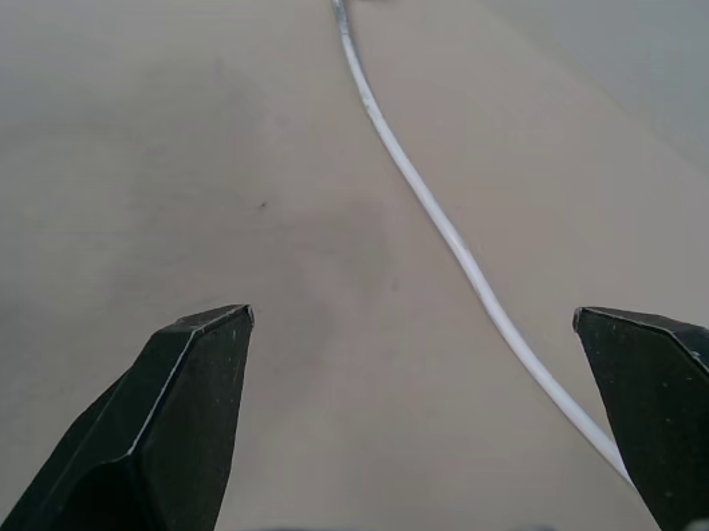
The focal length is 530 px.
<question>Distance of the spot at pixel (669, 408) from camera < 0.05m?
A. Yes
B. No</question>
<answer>B</answer>
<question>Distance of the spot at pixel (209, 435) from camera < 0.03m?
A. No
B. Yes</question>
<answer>A</answer>
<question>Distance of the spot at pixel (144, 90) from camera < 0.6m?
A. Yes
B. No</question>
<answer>A</answer>
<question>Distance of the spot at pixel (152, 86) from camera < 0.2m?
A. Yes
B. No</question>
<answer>B</answer>
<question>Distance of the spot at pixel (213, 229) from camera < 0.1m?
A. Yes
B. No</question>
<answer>B</answer>
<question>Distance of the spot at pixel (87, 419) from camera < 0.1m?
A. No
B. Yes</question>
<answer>B</answer>
